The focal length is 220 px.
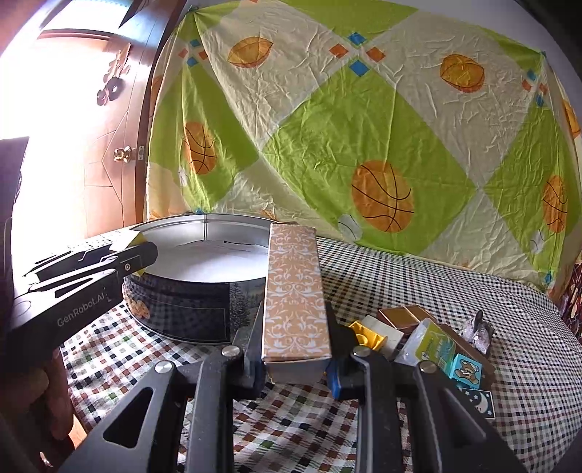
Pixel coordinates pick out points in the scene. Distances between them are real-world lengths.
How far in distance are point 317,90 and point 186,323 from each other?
0.53 metres

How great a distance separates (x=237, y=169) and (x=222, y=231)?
23.9 centimetres

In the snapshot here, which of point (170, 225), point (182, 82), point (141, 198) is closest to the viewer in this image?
point (170, 225)

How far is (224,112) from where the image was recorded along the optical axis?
52.3 cm

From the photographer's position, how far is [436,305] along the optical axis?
0.30 m

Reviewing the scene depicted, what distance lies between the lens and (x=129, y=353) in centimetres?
14.8

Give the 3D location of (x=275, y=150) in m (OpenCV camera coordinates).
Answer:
(-0.044, -0.248, 0.513)

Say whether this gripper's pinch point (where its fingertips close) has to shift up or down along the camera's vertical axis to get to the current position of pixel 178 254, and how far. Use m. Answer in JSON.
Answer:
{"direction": "up", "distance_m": 0.031}

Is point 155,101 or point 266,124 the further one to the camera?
point 155,101

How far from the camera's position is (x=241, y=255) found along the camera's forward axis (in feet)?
1.25

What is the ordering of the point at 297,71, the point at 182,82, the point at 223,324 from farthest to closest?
the point at 182,82 > the point at 297,71 > the point at 223,324

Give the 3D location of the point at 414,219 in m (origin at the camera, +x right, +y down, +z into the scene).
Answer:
(0.279, -0.072, 0.460)

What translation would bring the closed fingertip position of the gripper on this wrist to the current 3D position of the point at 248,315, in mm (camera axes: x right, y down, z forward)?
(-42, 21, 63)

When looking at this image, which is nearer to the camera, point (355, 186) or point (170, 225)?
point (170, 225)

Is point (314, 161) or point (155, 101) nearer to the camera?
point (314, 161)

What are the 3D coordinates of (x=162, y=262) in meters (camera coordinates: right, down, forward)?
(-0.210, 0.019, 0.315)

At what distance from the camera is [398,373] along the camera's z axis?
6.6cm

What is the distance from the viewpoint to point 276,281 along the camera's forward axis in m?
0.10

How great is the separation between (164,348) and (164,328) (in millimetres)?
20

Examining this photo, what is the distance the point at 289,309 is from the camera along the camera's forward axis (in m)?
0.09

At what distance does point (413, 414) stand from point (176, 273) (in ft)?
1.05

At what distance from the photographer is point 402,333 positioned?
0.20 meters

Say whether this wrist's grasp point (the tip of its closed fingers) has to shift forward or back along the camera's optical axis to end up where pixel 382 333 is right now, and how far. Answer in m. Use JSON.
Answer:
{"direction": "forward", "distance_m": 0.073}

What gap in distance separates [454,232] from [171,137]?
2.842ft

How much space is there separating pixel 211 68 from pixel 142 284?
0.69 meters

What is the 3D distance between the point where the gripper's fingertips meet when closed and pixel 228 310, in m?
0.08

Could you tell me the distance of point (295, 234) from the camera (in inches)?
4.60
